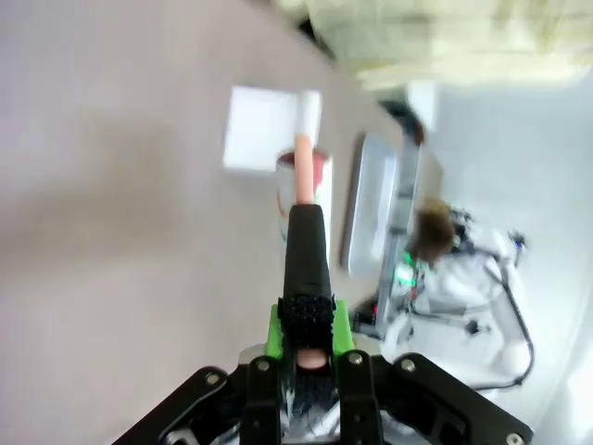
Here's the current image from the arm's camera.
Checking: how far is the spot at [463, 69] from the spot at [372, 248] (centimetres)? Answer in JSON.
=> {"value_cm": 59.6}
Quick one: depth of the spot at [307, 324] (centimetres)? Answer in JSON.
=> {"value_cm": 13.0}
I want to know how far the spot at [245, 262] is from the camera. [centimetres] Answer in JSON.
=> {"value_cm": 49.1}
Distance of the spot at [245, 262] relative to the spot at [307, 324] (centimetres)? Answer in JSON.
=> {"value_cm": 37.2}
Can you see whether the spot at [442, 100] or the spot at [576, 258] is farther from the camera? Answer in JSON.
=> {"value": "spot at [442, 100]"}
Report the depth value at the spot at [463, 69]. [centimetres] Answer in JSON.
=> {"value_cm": 56.6}
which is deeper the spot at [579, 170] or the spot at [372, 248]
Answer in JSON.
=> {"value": "spot at [579, 170]"}
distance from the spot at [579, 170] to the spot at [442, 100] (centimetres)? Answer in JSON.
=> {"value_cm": 180.9}
